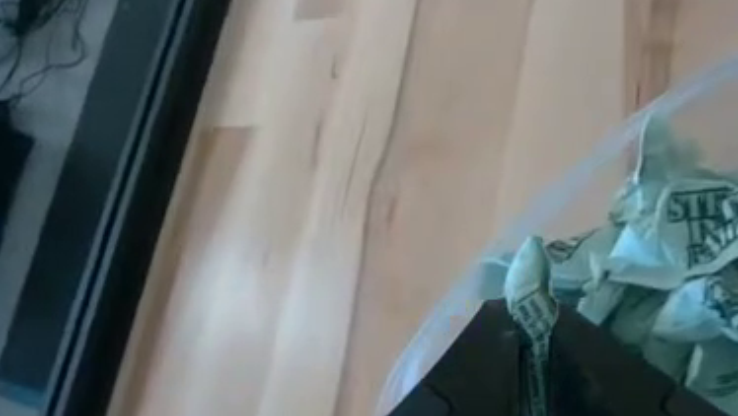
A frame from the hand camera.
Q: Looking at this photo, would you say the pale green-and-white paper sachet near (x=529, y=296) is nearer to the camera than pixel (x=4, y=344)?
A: yes
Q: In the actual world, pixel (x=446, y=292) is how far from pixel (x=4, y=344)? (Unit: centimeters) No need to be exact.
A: 216 cm
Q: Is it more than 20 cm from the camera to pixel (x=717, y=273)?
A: no
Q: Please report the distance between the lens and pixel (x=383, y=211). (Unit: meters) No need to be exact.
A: 0.25 m
